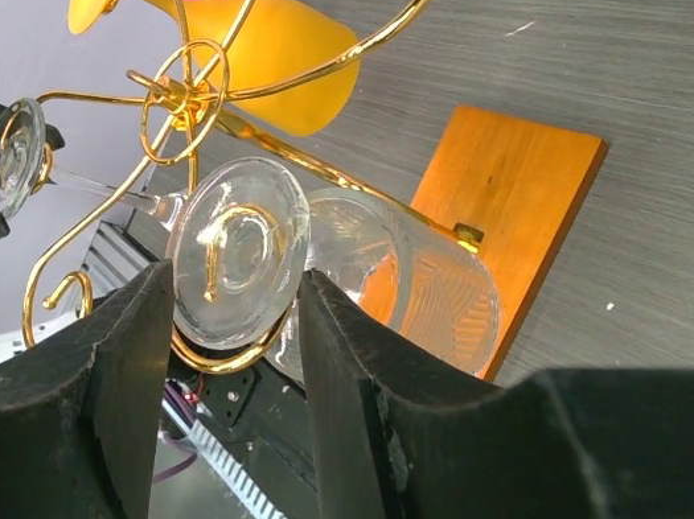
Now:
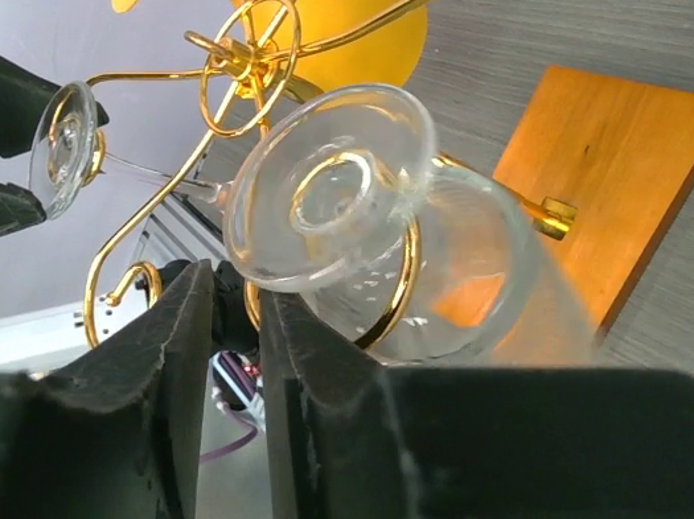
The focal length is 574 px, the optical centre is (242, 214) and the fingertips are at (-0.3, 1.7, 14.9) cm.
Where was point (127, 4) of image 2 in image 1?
[82, 28]
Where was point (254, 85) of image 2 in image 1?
[187, 119]
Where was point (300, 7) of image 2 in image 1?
[232, 53]
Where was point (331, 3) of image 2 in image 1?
[263, 43]
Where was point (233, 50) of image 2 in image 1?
[170, 88]
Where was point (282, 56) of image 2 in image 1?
[212, 97]
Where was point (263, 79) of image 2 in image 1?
[196, 115]
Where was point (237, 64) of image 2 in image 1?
[173, 100]
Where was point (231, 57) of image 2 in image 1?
[168, 94]
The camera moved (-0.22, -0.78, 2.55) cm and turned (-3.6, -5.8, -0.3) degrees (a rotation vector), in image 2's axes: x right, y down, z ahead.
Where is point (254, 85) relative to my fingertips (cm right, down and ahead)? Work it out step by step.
Same point in image 1: (187, 119)
Lens distortion: small
Without the rotation = (187, 119) rotated by (3.6, 5.8, 0.3) degrees = (246, 82)
Parallax in x = 246 - 254 = -8 px, too small to triangulate
Depth by eye ≈ 21.5 cm
Right of the camera = (x - centre x) × depth / focal length = (254 - 242) × 21.5 / 574 = 0.4 cm
Down from the camera = (y - centre y) × depth / focal length = (85 - 214) × 21.5 / 574 = -4.8 cm
Offset = (right, down, depth) - fingertips = (0.4, -4.8, 21.5) - (-0.3, 1.7, 14.9) = (0.7, -6.5, 6.6) cm
Between the fingers? no
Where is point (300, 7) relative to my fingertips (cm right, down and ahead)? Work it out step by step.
Same point in image 1: (232, 53)
Lens distortion: small
Without the rotation = (232, 53) rotated by (3.6, 5.8, 0.3) degrees = (292, 13)
Parallax in x = 292 - 300 = -8 px, too small to triangulate
Depth by eye ≈ 31.3 cm
Right of the camera = (x - centre x) × depth / focal length = (300 - 242) × 31.3 / 574 = 3.2 cm
Down from the camera = (y - centre y) × depth / focal length = (7 - 214) × 31.3 / 574 = -11.3 cm
Offset = (right, down, depth) - fingertips = (3.2, -11.3, 31.3) - (-0.3, 1.7, 14.9) = (3.5, -13.0, 16.4) cm
Between the fingers? no
